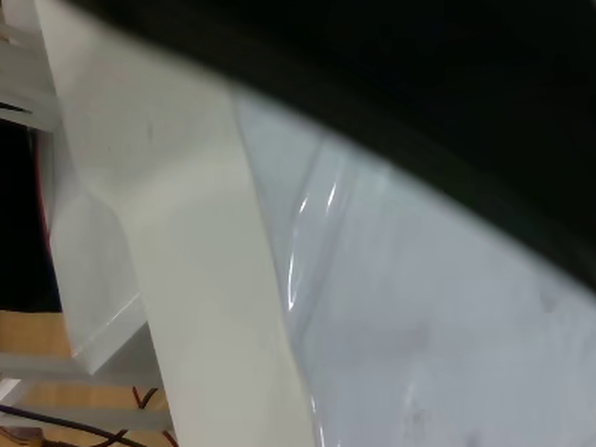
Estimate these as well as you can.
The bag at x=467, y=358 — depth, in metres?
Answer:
about 0.272 m
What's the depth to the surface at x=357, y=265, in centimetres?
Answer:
about 31.0 cm
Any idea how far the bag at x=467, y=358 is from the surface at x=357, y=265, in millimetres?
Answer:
about 55 mm
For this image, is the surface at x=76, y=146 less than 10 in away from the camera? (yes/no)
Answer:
no
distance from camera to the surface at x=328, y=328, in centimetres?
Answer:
about 31.5 cm
